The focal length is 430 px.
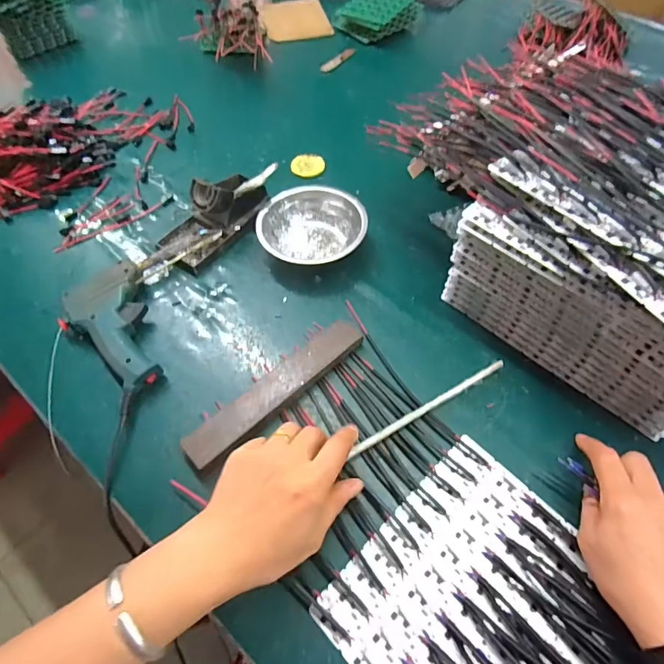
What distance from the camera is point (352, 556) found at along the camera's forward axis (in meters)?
0.35

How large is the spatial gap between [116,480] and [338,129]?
55.8 centimetres

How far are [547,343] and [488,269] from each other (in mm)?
95

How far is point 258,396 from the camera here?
407mm

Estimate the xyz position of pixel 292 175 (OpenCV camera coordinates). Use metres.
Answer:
(-0.056, -0.220, 0.603)

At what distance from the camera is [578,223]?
0.34 meters

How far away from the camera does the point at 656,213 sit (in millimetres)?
334

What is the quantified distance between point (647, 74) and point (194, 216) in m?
0.79

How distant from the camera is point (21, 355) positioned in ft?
1.44

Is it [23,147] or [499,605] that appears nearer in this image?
[499,605]

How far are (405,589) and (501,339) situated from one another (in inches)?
10.25

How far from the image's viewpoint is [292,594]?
331 mm

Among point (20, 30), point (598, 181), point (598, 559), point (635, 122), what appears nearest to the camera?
point (598, 559)

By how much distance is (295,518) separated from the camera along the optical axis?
29.1 centimetres

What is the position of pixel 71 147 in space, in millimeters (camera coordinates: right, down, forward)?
(-364, -258, 598)

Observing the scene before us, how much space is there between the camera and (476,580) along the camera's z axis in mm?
337

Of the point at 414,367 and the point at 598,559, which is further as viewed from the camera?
the point at 414,367

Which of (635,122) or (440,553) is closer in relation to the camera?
(440,553)

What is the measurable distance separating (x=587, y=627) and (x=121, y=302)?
502 millimetres

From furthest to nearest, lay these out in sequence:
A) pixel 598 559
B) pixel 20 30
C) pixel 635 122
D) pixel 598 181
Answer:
1. pixel 20 30
2. pixel 635 122
3. pixel 598 181
4. pixel 598 559

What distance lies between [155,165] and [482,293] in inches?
19.48

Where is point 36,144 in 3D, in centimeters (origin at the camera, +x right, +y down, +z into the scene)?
(-39.6, -25.2, 57.5)

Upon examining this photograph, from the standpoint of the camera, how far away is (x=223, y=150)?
0.64m
